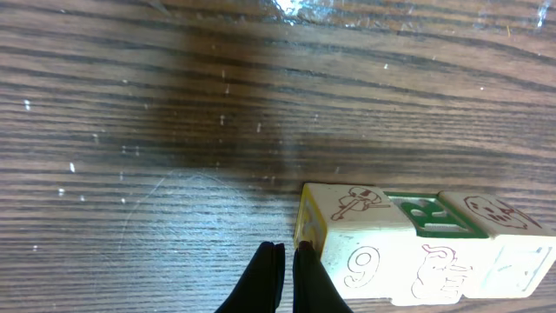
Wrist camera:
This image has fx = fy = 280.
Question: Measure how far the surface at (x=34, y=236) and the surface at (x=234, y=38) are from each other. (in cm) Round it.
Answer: 10

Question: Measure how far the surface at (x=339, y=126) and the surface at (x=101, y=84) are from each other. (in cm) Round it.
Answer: 8

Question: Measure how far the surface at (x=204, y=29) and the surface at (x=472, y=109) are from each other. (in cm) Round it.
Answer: 10

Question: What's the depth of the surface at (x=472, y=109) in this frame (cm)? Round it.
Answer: 11

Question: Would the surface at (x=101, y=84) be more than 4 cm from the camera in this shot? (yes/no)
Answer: Yes.

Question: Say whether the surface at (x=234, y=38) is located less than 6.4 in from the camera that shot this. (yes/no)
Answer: Yes.

